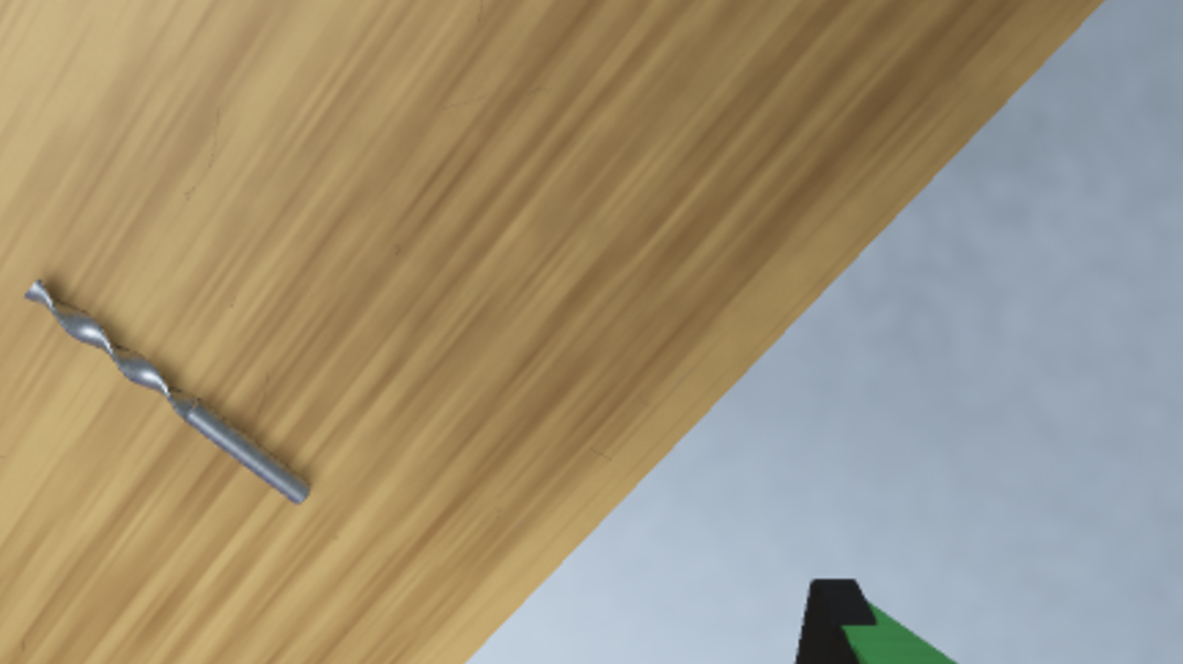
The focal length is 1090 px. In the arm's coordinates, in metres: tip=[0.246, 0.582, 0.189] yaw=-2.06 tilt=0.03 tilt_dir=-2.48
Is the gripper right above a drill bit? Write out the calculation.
Drill bit: pixel (177, 399)
Where the gripper would land: (390, 308)
Error right in the image: about -0.043 m
Error up in the image: about -0.017 m
Image right, in the arm's axes = (cos(yaw), sin(yaw)) = (cos(-2.06), sin(-2.06)) = (-0.470, -0.883)
Image up, in the arm's axes = (-sin(yaw), cos(yaw)) = (0.883, -0.470)
Move = error right * image right + error up * image up = -0.043 * (-0.470, -0.883) + (-0.017) * (0.883, -0.470) = (0.005, 0.046) m
Goal = tip + move = (0.246, 0.582) + (0.005, 0.046) = (0.251, 0.628) m
Distance to move = sqrt(0.005^2 + 0.046^2) = 0.046 m
Lined up (within 0.02 m)? 0.046 >= 0.02, so no
